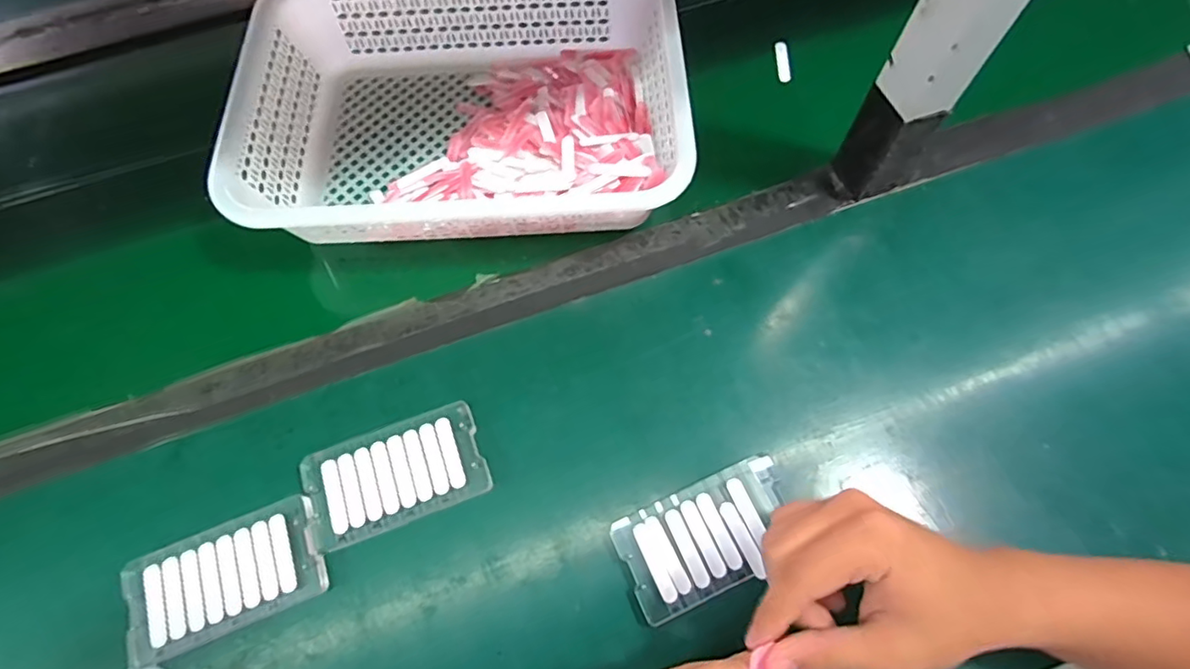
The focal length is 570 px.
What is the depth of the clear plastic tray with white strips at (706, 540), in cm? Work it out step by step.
Edges: (627, 568), (781, 499)
Real size ≈ 11.4 cm
Size in pixels = √((781 - 627)² + (568 - 499)²) = 169 px
Depth = focal length × real size / size in pixels = 570 × 11.4 / 169 = 38.4 cm
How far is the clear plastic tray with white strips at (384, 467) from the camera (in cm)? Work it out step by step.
Edges: (308, 520), (484, 457)
Real size ≈ 13.2 cm
Size in pixels = √((484 - 308)² + (520 - 457)²) = 187 px
Depth = focal length × real size / size in pixels = 570 × 13.2 / 187 = 40.2 cm
